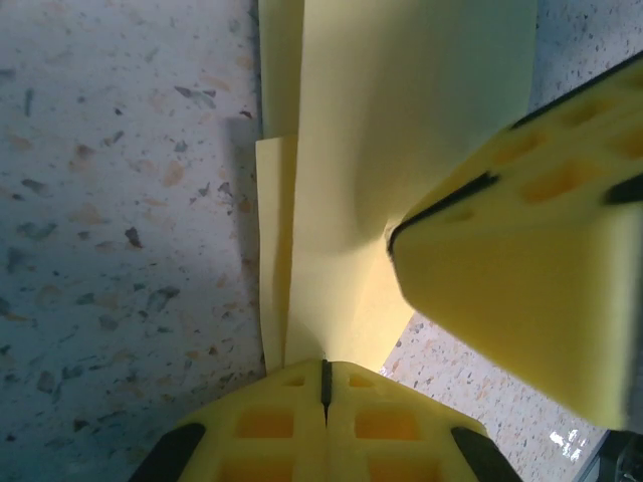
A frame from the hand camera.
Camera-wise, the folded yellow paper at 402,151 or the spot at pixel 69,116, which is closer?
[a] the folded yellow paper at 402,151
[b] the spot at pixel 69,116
b

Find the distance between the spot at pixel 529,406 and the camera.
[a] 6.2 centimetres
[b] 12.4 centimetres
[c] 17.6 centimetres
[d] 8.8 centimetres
c

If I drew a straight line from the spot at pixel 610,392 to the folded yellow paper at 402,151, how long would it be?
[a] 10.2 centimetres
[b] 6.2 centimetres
b

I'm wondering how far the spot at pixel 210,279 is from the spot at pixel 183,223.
1.2 centimetres

